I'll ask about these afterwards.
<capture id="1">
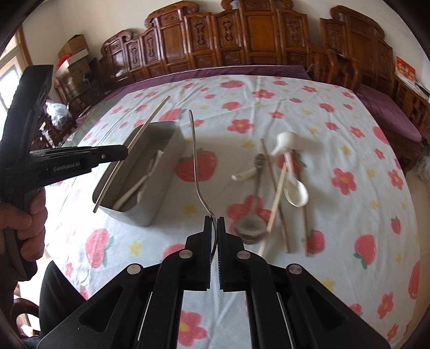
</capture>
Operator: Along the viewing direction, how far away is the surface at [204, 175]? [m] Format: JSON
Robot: {"estimate_m": 0.285}
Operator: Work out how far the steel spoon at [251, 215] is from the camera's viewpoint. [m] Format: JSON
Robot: {"estimate_m": 0.225}
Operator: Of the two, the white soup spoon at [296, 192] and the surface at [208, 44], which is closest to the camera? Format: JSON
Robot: {"estimate": "white soup spoon at [296, 192]"}
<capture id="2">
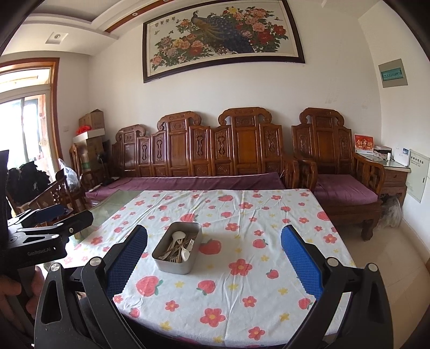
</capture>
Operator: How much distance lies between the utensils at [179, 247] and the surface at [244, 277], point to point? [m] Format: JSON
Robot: {"estimate_m": 0.247}
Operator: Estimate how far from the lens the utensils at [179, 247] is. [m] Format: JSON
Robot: {"estimate_m": 0.533}
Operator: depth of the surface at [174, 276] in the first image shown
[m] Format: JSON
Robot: {"estimate_m": 0.063}
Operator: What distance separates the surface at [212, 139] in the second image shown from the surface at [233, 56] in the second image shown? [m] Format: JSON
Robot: {"estimate_m": 0.908}
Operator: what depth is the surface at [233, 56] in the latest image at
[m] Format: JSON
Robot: {"estimate_m": 1.306}
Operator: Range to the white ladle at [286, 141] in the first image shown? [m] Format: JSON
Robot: {"estimate_m": 0.270}
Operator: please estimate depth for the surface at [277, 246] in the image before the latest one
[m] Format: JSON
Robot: {"estimate_m": 0.192}
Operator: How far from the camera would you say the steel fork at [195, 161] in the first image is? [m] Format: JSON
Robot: {"estimate_m": 0.304}
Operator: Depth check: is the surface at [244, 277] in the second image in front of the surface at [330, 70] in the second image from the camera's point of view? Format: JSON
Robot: {"estimate": true}
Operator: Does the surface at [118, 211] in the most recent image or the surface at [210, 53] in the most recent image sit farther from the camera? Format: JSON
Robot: {"estimate": "surface at [210, 53] in the most recent image"}
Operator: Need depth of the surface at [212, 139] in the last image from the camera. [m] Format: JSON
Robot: {"estimate_m": 1.596}
